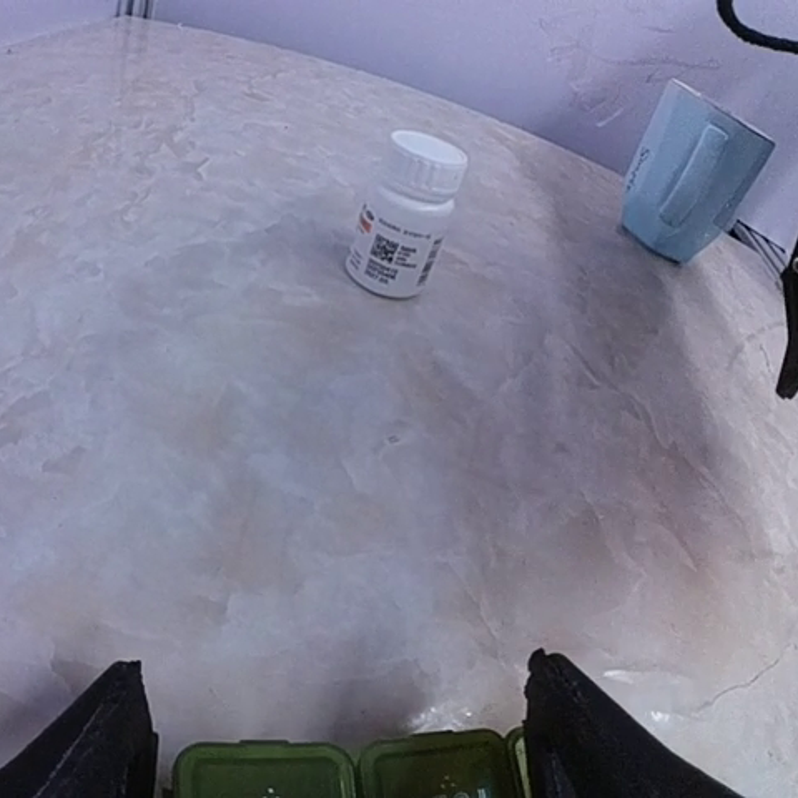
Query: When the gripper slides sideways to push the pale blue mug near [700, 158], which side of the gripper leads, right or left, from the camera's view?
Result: right
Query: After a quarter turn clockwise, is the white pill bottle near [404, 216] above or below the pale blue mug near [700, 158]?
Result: above
